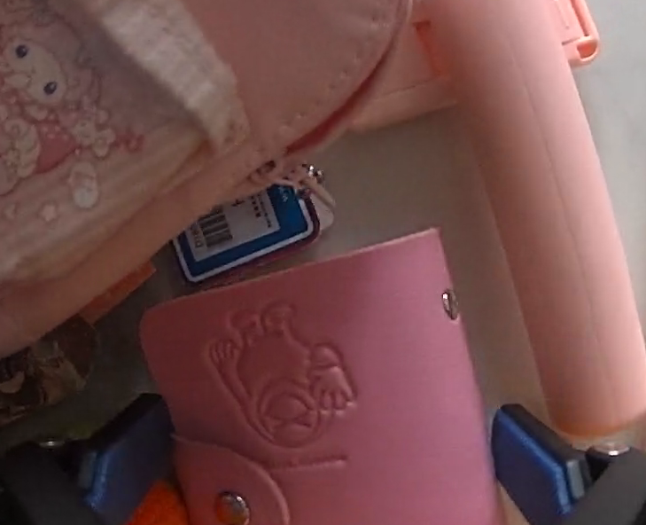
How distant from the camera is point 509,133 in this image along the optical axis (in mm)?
159

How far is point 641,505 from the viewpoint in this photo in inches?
3.03

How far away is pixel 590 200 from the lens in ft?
0.525

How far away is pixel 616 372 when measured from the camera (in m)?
0.164

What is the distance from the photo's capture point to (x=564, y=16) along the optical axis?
6.90 inches

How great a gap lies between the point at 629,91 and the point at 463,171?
0.193ft

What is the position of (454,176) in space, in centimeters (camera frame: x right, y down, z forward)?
(3.6, -2.4, 18.2)

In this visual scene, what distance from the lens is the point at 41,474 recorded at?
0.083m

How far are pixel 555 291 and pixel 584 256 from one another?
12 millimetres

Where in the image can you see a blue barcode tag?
[248,234]

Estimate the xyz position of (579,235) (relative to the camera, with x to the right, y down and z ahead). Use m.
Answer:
(0.065, -0.007, 0.160)

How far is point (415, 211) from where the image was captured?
183mm

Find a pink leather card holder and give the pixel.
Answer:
[337,394]

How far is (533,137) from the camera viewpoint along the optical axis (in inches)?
6.19
